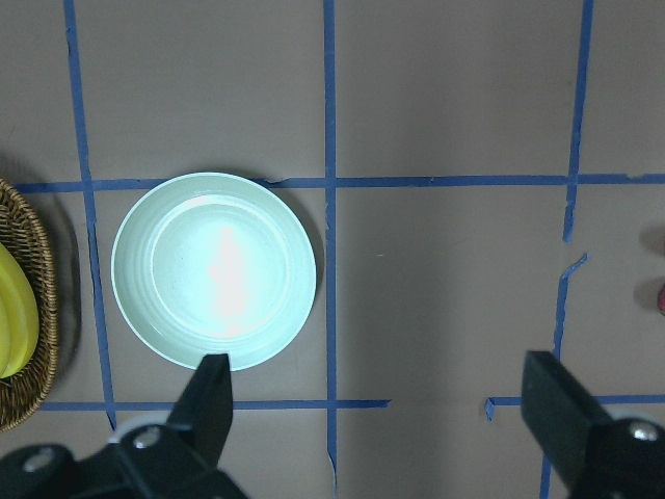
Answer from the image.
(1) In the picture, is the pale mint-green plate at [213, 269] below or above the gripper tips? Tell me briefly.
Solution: The pale mint-green plate at [213, 269] appears above the gripper tips in the picture.
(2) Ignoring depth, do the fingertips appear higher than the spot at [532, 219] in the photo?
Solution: No.
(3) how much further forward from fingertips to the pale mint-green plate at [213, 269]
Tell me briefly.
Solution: Close to 315mm.
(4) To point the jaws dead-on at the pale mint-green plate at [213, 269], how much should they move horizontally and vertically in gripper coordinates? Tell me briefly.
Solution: The gripper should go 144mm left and 49mm down.
